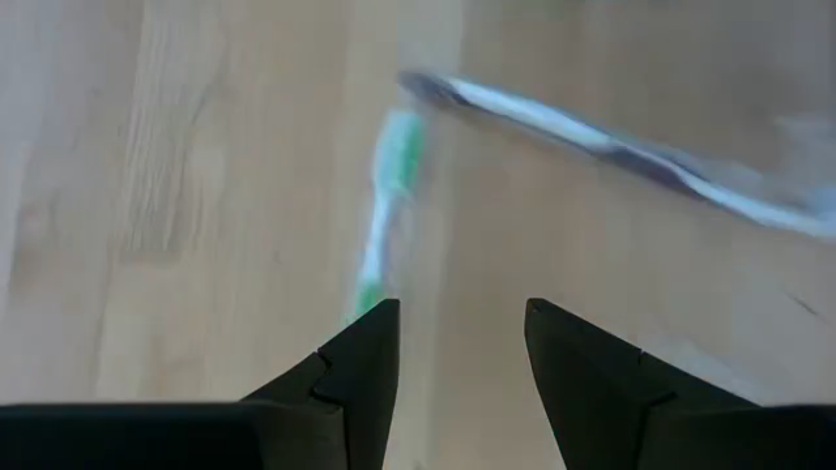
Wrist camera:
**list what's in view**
Two black gripper fingers, a green and white toothbrush, a long thin dark and pale object, and a wooden surface.

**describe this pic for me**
A blurry view past two black gripper fingers shows a green and white toothbrush and a long, thin dark and pale object on a light wood surface.

**Is the green toothbrush at [389, 196] at a distance of less than 9.6 centimetres from the tips of the gripper fingers? (yes/no)**
yes

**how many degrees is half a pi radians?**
Half a pi radians is 90 degrees.

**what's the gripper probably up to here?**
It looks like the open gripper is lining up over items on a wooden surface, maybe to pick one up.

